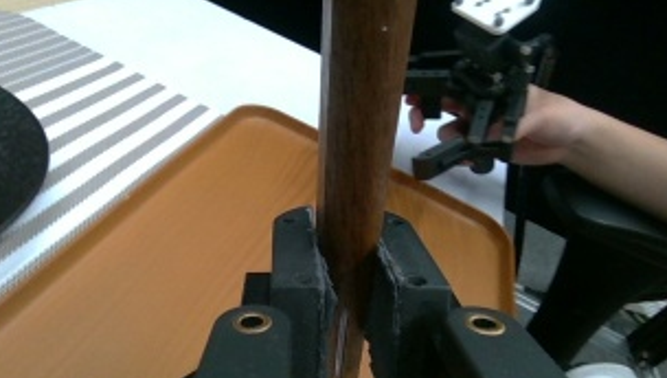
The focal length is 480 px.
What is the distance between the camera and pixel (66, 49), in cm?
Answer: I'd estimate 42.3 cm.
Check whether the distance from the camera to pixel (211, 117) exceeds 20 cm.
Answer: Yes.
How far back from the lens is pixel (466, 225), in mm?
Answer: 426 mm from the camera.
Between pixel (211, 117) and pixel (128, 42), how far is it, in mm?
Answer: roughly 138 mm
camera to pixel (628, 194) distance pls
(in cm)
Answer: Roughly 44.1 cm from the viewpoint.
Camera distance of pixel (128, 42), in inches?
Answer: About 18.6 in from the camera.
